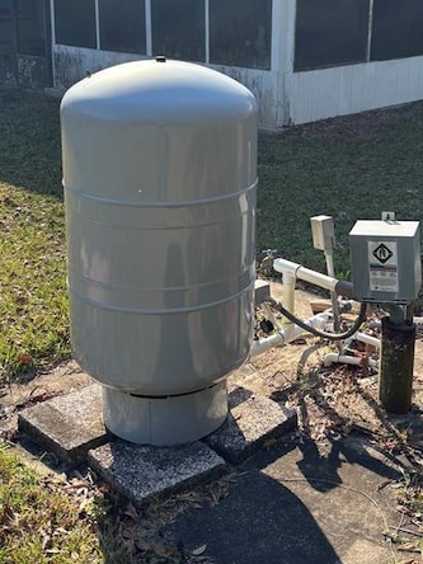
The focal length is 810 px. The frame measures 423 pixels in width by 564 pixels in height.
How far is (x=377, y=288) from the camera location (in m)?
3.40

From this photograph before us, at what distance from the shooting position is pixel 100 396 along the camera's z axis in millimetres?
3747

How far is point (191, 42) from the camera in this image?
9702mm

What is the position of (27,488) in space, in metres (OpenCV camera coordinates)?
(-0.70, 0.78, 3.25)

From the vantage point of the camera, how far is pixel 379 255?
3340 millimetres

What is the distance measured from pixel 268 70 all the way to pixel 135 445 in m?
6.33

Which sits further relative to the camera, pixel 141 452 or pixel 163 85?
pixel 141 452

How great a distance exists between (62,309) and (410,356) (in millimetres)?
2065

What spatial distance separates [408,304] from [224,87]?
4.15ft

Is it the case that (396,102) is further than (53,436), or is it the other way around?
(396,102)

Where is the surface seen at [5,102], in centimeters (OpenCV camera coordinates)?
(-286, -250, 1115)

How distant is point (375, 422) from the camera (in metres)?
3.66

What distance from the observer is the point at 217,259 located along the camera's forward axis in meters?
3.00

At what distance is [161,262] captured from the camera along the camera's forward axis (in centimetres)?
291

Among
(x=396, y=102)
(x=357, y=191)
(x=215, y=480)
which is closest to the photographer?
(x=215, y=480)

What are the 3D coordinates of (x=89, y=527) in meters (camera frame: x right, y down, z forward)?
(-0.43, 0.87, 3.04)

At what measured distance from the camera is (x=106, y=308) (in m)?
3.04

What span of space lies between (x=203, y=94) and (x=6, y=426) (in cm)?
178

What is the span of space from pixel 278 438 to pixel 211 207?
1201 mm

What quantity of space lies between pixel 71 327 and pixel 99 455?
523 mm

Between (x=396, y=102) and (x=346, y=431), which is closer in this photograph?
(x=346, y=431)

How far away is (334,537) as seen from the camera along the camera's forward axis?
2.98m

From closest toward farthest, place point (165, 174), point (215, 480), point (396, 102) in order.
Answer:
point (165, 174) < point (215, 480) < point (396, 102)
